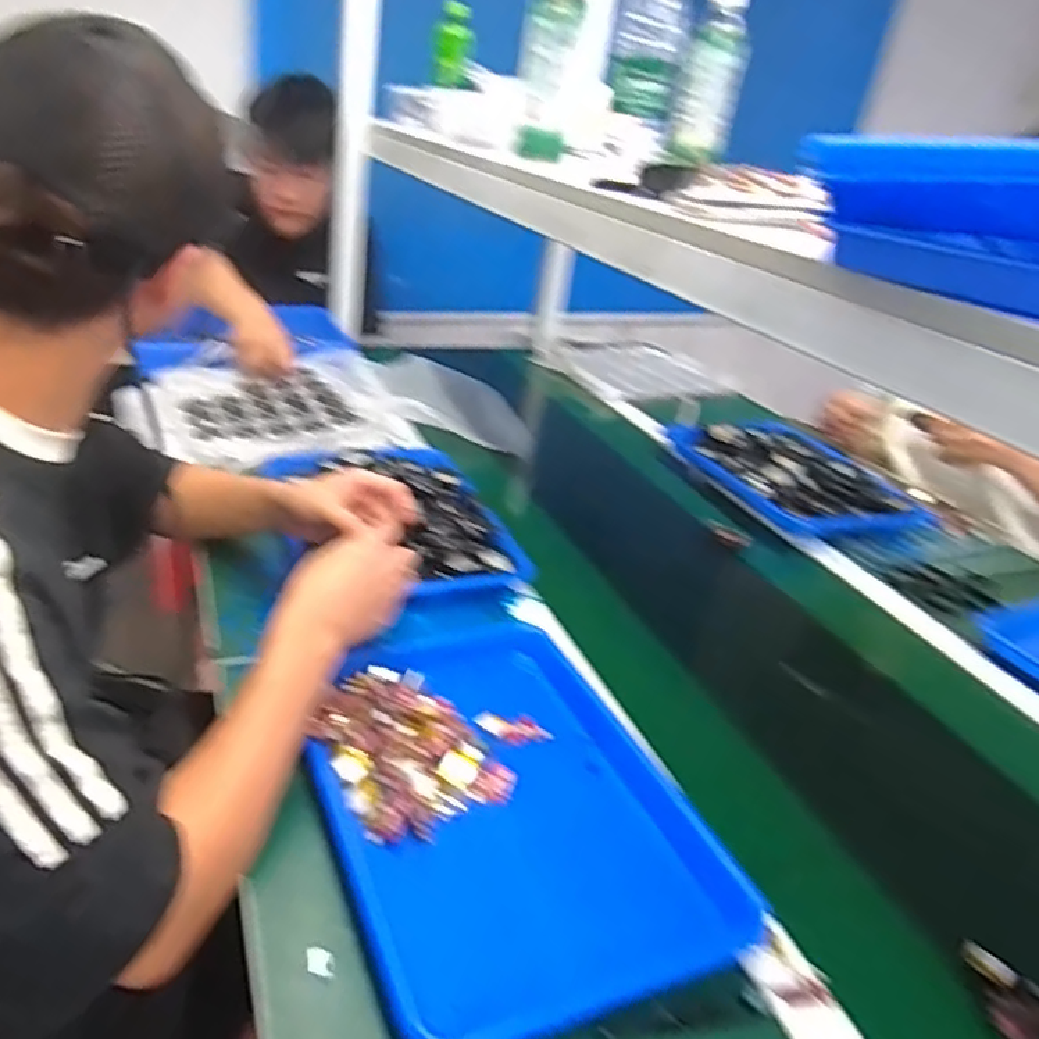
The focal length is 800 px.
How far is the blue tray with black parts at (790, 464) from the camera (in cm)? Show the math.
Endpoints: (664, 431), (935, 522)
Actual span ≈ 42.1 cm
Span in pixels = √((935 − 664)² + (522 − 431)²) = 286 px
Distance = focal length × actual span / span in pixels = 800 × 42.1 / 286 = 117.8 cm
